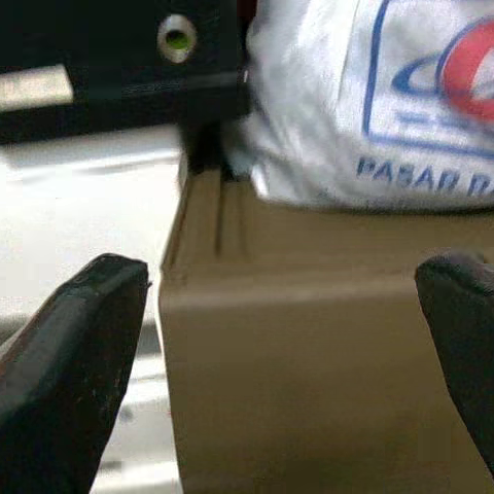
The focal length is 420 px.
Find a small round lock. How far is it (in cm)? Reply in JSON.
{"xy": [176, 36], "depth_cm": 29.0}
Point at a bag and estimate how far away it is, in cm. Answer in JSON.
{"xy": [393, 103], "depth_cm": 29.1}
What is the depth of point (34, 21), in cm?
27.5
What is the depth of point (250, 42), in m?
0.32
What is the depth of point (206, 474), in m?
0.26
